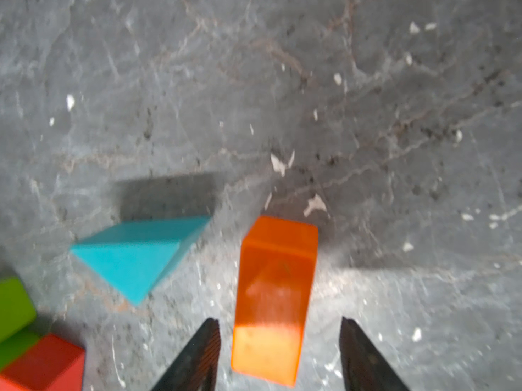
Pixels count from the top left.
Determine the axial distance between the fingertips and the teal triangle near column 138, row 252. Use meters.
Answer:
~0.015 metres
What two moves in the plane perpendicular to the gripper's axis would put the TCP in line with the orange bar near column 275, row 274 in meters?
Answer:
left 0.004 metres and up 0.023 metres
Report the teal triangle near column 138, row 252's offset above or below the gripper's aim line in the gripper's own frame. Use meters.
Answer:
up 0.024 metres
